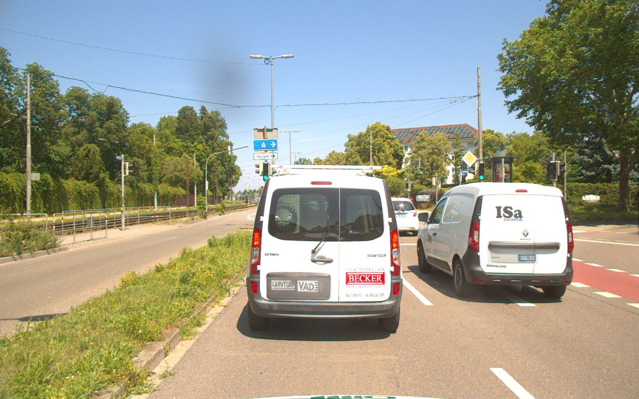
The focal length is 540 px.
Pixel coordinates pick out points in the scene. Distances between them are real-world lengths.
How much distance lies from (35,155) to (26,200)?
4127 millimetres

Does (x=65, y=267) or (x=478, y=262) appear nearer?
(x=478, y=262)

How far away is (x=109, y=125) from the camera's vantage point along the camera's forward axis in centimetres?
6349

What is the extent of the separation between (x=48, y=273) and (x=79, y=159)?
156ft

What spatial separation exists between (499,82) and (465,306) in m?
36.2

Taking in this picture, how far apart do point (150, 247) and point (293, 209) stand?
41.5 ft

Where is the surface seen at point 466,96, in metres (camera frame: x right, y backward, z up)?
(10.52, -39.91, 7.07)

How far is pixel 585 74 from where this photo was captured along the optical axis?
37.7 meters

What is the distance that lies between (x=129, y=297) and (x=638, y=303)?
7386 millimetres

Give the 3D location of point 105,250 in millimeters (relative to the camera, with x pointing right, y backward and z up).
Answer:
(-6953, -17010, -1623)

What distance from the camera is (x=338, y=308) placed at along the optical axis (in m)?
5.59

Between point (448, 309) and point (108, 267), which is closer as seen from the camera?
point (448, 309)

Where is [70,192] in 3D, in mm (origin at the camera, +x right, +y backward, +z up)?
(-23173, -48914, 366)

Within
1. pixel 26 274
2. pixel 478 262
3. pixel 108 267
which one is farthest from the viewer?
pixel 108 267

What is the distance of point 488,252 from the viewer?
7.91 metres

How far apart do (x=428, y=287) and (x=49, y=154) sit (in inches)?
1665

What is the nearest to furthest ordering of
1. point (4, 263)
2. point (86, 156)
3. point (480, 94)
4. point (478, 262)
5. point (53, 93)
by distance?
point (478, 262) < point (4, 263) < point (480, 94) < point (53, 93) < point (86, 156)

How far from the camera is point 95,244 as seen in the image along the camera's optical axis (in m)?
18.8

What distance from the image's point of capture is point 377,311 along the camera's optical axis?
5.59 metres

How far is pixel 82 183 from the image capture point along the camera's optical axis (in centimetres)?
5173

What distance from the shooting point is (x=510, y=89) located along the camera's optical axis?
40.9m

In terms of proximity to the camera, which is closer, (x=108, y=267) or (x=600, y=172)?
(x=108, y=267)

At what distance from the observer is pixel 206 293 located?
7.41 m
